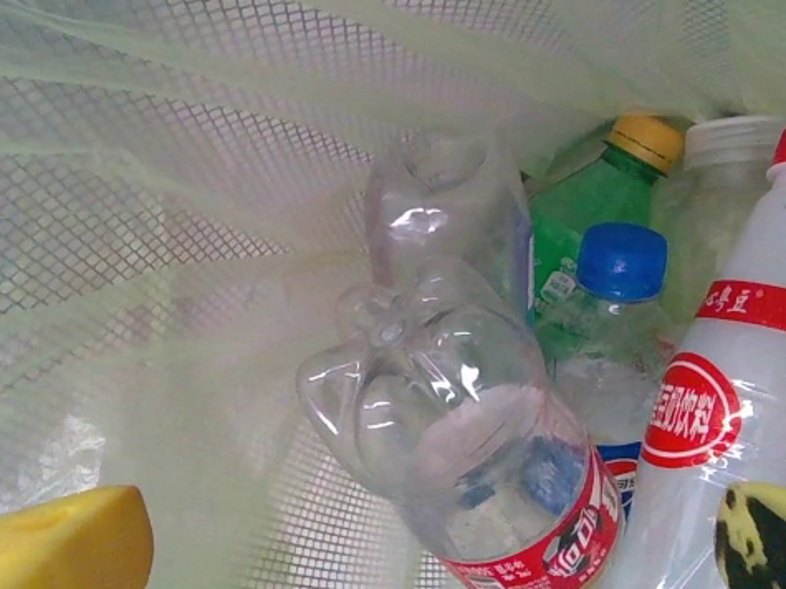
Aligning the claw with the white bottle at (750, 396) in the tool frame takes 93 mm right and 42 mm down.
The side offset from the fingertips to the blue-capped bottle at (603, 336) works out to 66 mm right.
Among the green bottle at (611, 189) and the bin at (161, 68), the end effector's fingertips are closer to the bin.
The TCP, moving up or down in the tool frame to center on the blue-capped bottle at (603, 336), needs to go 55 mm down.
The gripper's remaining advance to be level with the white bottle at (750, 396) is 85 mm.
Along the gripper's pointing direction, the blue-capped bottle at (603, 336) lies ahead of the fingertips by 139 mm.
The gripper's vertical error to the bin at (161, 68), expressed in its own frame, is 52 mm up.
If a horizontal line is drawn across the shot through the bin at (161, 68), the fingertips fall below it.
